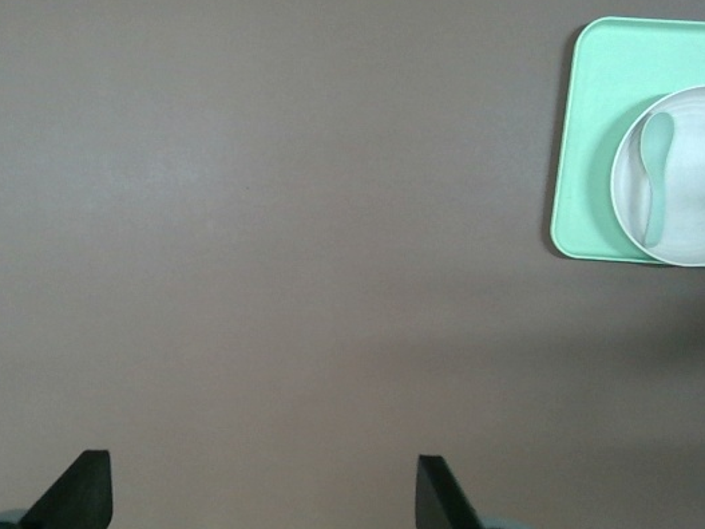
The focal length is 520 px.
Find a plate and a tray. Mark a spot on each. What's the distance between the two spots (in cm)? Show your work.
Plate: at (694, 162), depth ~ 58.3 cm
Tray: at (582, 135), depth ~ 59.2 cm
Offset in the image plane ~ 12.7 cm
Depth offset = 59.2 - 58.3 = 0.9 cm
Straight-line distance = sqrt(offset in the image plane**2 + depth offset**2) = sqrt(12.7**2 + 0.9**2) = 12.7 cm
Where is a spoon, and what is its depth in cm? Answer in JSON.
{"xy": [657, 162], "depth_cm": 58.1}
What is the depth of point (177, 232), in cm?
61.8
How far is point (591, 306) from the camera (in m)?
0.619
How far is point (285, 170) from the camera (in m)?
0.605
